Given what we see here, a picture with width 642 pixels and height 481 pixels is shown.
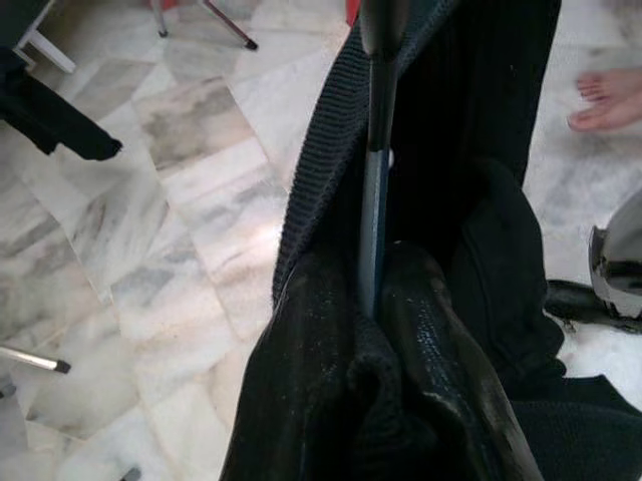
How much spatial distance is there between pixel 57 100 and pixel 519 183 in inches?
43.15

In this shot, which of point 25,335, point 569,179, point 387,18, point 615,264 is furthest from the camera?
point 25,335

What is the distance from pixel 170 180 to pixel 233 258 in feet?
1.133

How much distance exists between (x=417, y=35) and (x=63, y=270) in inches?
52.65

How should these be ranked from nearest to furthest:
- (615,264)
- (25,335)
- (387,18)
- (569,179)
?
(387,18) < (615,264) < (569,179) < (25,335)

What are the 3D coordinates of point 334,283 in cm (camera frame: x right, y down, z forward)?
(0.1, 0.8, 7.2)

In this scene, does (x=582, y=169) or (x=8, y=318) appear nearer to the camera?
(x=582, y=169)

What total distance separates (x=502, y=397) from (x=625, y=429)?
73 millimetres

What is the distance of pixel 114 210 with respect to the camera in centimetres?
118.3

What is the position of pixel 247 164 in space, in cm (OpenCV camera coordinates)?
(-21.9, -19.5, 110.1)

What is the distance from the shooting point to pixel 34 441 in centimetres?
97.2

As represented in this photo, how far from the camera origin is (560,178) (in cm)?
85.7

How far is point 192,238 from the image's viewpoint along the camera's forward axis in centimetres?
106.0

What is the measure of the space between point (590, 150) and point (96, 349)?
4.099 ft

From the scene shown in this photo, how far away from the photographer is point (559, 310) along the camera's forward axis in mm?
738

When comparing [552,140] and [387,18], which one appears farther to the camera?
[552,140]

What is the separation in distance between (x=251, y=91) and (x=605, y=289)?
1056 millimetres

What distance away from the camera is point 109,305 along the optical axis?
3.477 feet

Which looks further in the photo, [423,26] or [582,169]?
[582,169]

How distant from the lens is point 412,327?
62 mm

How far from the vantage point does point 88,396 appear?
97.5 cm

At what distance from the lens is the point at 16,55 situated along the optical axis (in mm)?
827

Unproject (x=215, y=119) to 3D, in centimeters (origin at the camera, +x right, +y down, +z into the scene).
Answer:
(-33.5, -34.7, 120.2)
